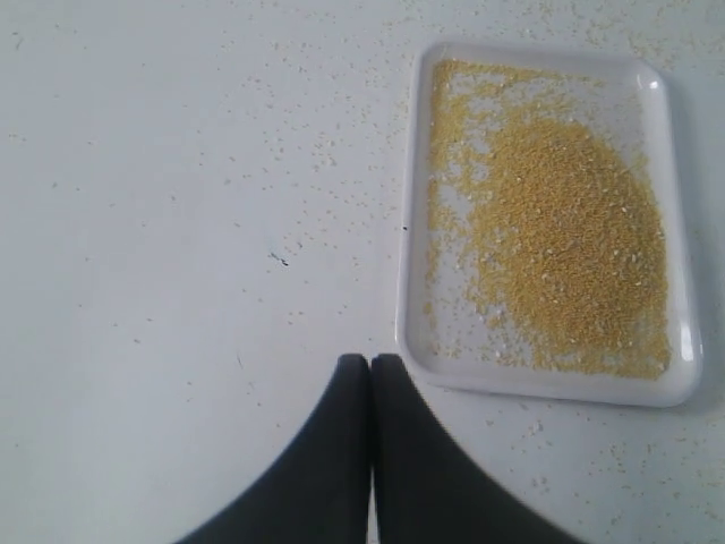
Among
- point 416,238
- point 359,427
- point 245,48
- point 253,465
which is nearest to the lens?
point 359,427

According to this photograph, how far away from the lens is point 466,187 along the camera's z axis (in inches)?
15.36

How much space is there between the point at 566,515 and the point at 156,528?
9.07 inches

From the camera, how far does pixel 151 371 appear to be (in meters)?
0.339

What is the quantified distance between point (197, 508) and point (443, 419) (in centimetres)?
14.9

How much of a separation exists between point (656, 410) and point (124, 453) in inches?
12.58

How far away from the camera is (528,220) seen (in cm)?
38.2

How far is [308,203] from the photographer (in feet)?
1.263

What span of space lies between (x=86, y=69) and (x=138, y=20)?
5.6cm

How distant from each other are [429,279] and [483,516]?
0.306m

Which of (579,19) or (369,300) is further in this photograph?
(579,19)

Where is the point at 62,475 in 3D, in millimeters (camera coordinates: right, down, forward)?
(-166, 127, 314)

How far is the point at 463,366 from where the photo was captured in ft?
1.143

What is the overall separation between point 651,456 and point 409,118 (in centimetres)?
26.9

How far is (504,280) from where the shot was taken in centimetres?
36.8

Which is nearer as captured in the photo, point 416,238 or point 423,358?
point 423,358

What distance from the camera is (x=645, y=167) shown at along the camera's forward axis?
406 millimetres

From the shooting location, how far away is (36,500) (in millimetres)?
308

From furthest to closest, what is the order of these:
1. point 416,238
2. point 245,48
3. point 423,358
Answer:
point 245,48 > point 416,238 > point 423,358

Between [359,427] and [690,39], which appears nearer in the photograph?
[359,427]

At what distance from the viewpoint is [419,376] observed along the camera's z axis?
34.2 centimetres

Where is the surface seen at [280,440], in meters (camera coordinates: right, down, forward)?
(-0.047, 0.113, 0.329)

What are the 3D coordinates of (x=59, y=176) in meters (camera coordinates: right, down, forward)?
(-0.204, -0.048, 0.381)
